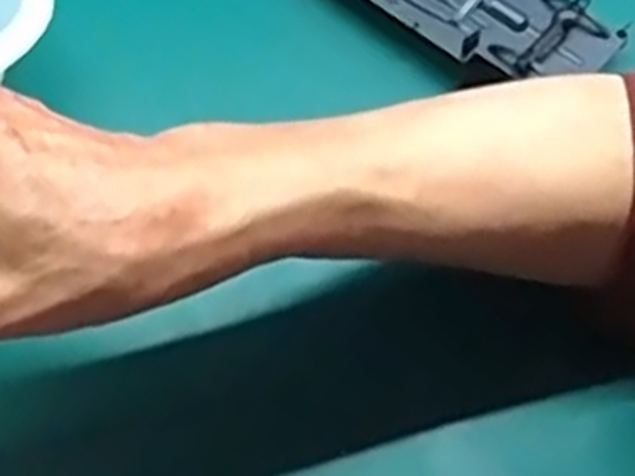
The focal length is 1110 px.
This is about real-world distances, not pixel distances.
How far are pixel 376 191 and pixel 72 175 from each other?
96 millimetres

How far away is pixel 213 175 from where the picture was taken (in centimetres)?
33.3

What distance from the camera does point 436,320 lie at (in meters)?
0.443

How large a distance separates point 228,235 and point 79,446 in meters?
0.131

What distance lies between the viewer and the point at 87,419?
1.366ft

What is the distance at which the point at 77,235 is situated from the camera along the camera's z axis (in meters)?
0.301

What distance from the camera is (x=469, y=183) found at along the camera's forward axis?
0.364 metres

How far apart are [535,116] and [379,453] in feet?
0.453

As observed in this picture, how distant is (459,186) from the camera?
363 mm

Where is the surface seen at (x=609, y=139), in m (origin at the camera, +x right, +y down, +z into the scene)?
(0.096, -0.033, 0.382)

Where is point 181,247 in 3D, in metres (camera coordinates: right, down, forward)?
(-0.039, 0.002, 0.319)

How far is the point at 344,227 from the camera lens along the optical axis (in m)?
0.349

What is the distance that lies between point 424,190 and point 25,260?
0.129 metres

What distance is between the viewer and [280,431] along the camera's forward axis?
0.428 m

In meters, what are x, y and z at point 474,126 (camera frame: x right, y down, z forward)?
(0.051, -0.037, 0.372)

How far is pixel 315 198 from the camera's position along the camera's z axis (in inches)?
13.35

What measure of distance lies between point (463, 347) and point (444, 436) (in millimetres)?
34

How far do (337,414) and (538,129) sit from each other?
133mm
